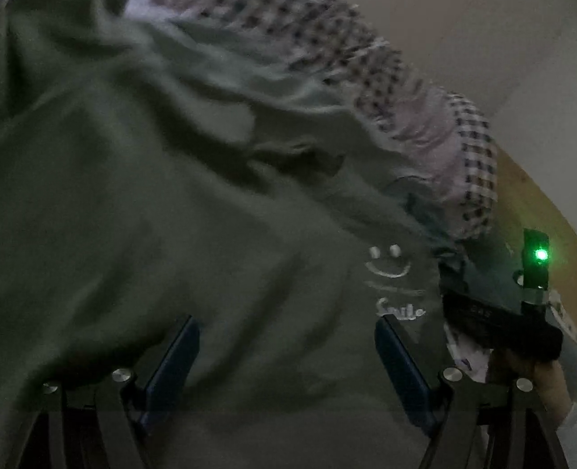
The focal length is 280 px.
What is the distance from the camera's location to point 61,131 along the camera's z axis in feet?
0.334

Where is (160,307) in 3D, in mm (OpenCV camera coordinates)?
(-63, 35, 121)

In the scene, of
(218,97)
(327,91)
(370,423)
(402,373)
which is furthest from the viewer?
(327,91)

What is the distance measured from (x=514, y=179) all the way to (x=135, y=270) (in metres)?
1.325

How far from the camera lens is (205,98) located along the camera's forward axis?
27.1cm

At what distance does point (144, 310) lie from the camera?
114 mm

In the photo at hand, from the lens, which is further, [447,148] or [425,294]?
[447,148]

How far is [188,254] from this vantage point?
0.150 meters

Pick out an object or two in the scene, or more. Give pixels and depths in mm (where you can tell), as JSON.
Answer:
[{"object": "green light", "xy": [540, 254]}, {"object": "olive T-shirt", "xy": [147, 213], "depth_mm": 143}]

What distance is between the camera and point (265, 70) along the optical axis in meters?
0.377

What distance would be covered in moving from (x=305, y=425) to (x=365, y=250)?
19.5cm

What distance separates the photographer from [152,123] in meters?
0.162

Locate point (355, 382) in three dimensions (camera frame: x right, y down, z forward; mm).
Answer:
(45, 97, 159)

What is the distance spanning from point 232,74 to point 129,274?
1.066 feet

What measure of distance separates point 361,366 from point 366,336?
0.090ft

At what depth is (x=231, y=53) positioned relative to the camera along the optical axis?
355mm

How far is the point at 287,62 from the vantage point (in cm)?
45.5
